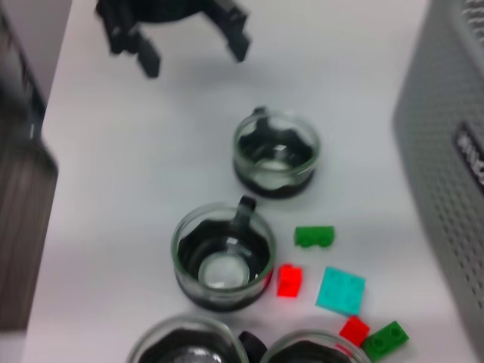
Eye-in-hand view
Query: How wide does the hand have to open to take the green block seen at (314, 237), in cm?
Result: 1.6 cm.
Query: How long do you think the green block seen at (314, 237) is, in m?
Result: 0.033 m.
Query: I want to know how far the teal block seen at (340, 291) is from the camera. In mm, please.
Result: 348 mm.
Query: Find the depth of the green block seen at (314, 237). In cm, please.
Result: 37.0 cm.
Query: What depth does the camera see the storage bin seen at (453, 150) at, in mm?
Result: 339 mm.
